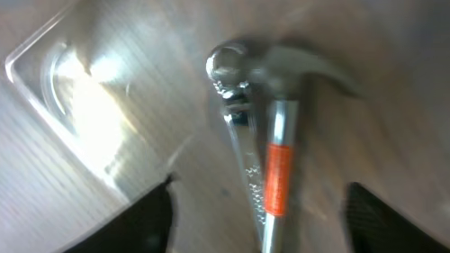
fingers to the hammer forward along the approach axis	5.7 cm
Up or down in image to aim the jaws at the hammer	up
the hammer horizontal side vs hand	right
